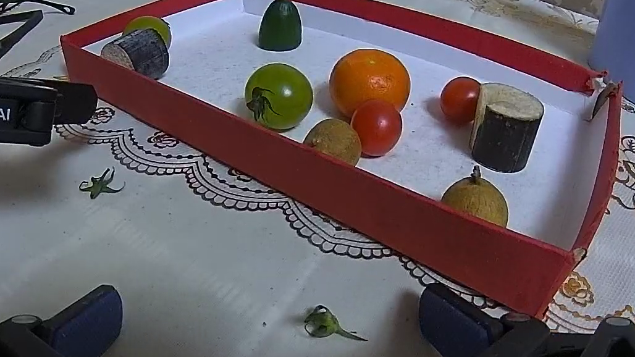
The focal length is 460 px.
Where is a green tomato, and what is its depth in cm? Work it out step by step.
Location: (278, 92)
Edge pixels: (247, 80), (308, 111)
Span in pixels = √((308 − 247)² + (111 − 80)²) = 68 px
Physical span ≈ 3.4 cm
Distance = focal length × physical span / span in pixels = 460 × 3.4 / 68 = 23.0 cm
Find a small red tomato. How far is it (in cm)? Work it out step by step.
Location: (377, 123)
Edge pixels: (367, 100), (389, 151)
Span in pixels = √((389 − 367)² + (151 − 100)²) = 56 px
Physical span ≈ 2.7 cm
Distance = focal length × physical span / span in pixels = 460 × 2.7 / 56 = 22.2 cm
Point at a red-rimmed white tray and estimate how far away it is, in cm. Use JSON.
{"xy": [559, 196], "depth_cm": 19.8}
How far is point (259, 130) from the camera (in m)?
0.184
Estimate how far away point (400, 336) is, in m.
0.145
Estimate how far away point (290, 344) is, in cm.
14.5
